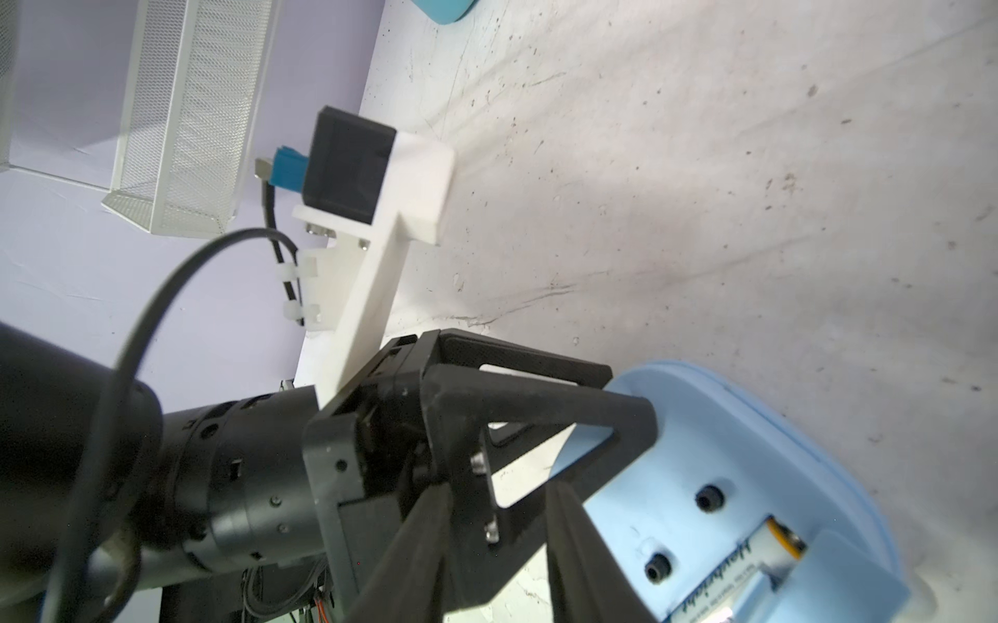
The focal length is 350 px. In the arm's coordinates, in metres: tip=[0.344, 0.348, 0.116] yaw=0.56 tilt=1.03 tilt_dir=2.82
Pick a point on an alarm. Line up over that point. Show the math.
Alarm: pixel (702, 431)
Where the gripper would land: (650, 464)
Error right in the picture ≈ 0.036 m
Error up in the picture ≈ 0.018 m
Picture right, in the arm's axes = (cos(yaw), sin(yaw)) = (cos(0.56), sin(0.56)) = (0.847, 0.531)
Picture up, in the arm's axes = (-sin(yaw), cos(yaw)) = (-0.531, 0.847)
Move = error right × picture right + error up × picture up = 0.036 × (0.847, 0.531) + 0.018 × (-0.531, 0.847) = (0.021, 0.034) m
New position = tip + move = (0.344, 0.348) + (0.021, 0.034) = (0.365, 0.382) m
Distance to move = √(0.021² + 0.034²) = 0.040 m
Lined up to begin with (within 0.02 m)? 0.040 ≥ 0.02, so no
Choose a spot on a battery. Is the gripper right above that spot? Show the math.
Battery: pixel (740, 572)
Where the gripper would land: (650, 464)
Error right in the picture ≈ 0.040 m
Error up in the picture ≈ -0.018 m
Picture right, in the arm's axes = (cos(yaw), sin(yaw)) = (cos(0.56), sin(0.56)) = (0.847, 0.531)
Picture up, in the arm's axes = (-sin(yaw), cos(yaw)) = (-0.531, 0.847)
Move = error right × picture right + error up × picture up = 0.040 × (0.847, 0.531) + (-0.018) × (-0.531, 0.847) = (0.043, 0.006) m
New position = tip + move = (0.344, 0.348) + (0.043, 0.006) = (0.387, 0.354) m
Distance to move = √(0.043² + 0.006²) = 0.043 m
Lined up (within 0.02 m)? 0.043 ≥ 0.02, so no
